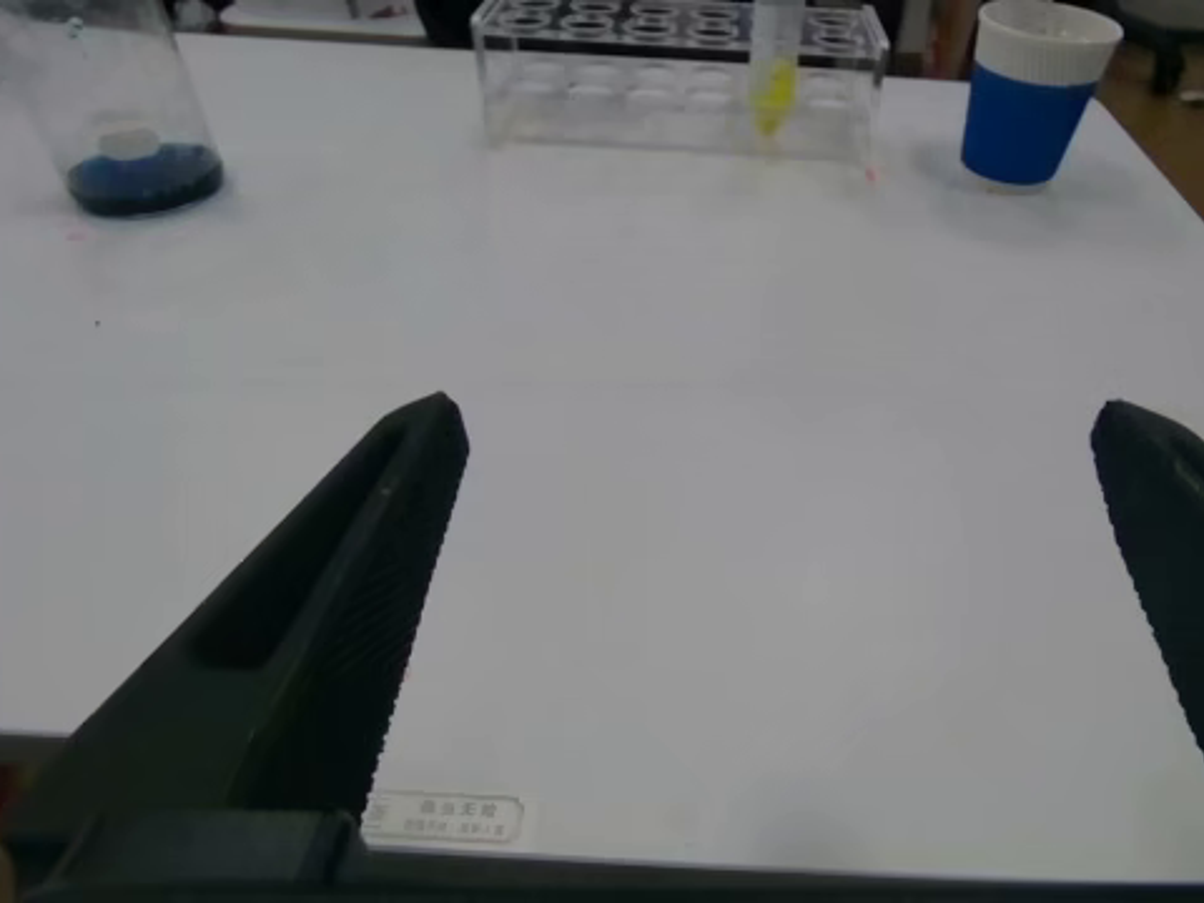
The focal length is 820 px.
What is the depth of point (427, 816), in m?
0.208
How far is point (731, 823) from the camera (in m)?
0.210
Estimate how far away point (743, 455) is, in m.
0.313
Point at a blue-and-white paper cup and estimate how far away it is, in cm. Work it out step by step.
Position in the image: (1044, 41)
Endpoints: (972, 87), (1087, 101)
Size in the image = sqrt((1087 - 972)**2 + (101 - 87)**2) = 116 px
Physical size ~ 6.3 cm
Depth = focal length * physical size / size in the image = 820 * 6.3 / 116 = 44.5 cm
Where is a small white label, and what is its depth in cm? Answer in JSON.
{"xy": [450, 818], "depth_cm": 20.7}
